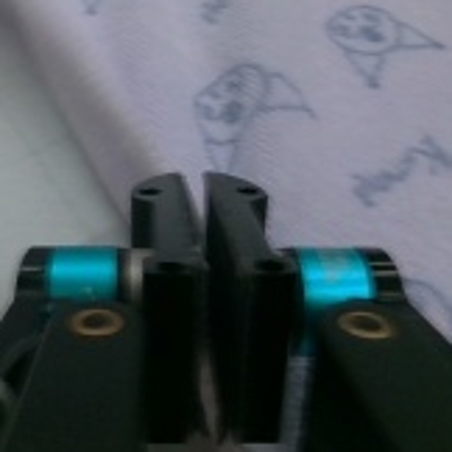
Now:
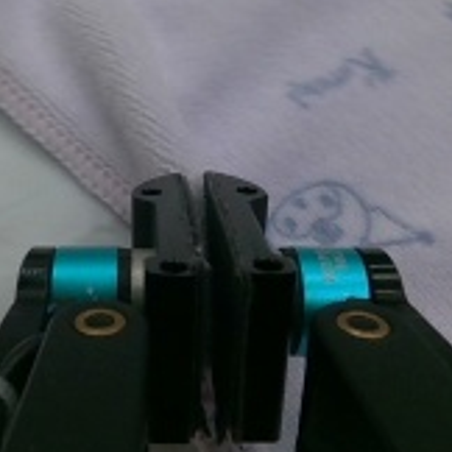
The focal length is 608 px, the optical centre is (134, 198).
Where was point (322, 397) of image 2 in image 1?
on the gripper
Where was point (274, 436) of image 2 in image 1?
on the gripper
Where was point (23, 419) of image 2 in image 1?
on the gripper
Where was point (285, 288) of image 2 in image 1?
on the gripper
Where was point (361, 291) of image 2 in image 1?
on the gripper
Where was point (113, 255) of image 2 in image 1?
on the gripper
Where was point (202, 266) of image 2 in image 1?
on the gripper
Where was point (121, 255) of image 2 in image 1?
on the gripper
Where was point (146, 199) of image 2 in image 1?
on the gripper
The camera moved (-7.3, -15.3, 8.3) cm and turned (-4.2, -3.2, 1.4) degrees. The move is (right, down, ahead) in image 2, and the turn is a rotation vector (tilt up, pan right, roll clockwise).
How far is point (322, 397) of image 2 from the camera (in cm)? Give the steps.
Same point in image 1: it moves with the camera, so can't triangulate
Estimated depth ≈ 7.0 cm
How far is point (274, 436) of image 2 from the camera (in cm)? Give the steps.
Same point in image 1: it moves with the camera, so can't triangulate
Estimated depth ≈ 8.0 cm
